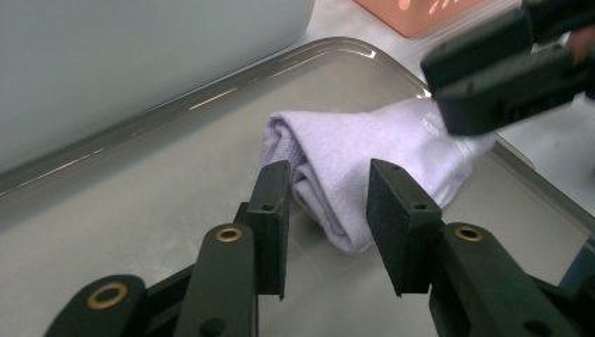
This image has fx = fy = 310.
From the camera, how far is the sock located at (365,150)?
It's about 10 cm away.
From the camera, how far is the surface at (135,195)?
It's about 13 cm away.
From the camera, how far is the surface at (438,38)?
It's about 22 cm away.
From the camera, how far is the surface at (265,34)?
It's about 17 cm away.
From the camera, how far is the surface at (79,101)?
It's about 12 cm away.
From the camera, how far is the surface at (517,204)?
It's about 15 cm away.
